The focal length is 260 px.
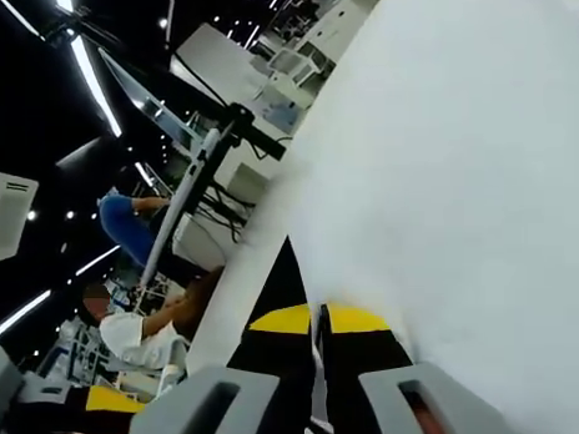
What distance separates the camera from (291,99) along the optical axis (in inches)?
130.45

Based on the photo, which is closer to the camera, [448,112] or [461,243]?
[461,243]

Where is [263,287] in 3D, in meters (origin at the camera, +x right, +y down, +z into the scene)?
(-0.028, 0.076, 0.278)

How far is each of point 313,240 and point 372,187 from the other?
73 millimetres

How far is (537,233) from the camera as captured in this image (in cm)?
7.1

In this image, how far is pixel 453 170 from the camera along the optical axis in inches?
5.20

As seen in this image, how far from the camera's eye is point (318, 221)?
247 mm

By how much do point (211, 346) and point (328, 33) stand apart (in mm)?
2649

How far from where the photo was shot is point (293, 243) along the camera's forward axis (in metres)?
0.269

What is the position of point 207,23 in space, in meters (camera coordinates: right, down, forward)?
(-1.682, -3.632, 3.872)

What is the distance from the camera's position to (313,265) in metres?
0.217

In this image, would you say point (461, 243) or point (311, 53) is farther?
point (311, 53)

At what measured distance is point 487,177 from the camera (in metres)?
0.107

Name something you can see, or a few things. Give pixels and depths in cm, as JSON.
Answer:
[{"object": "sheet", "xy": [467, 161], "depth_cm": 12.4}]

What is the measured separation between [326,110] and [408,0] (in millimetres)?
341

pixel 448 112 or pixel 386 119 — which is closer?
pixel 448 112

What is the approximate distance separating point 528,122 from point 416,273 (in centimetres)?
10.5

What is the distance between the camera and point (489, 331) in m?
0.073
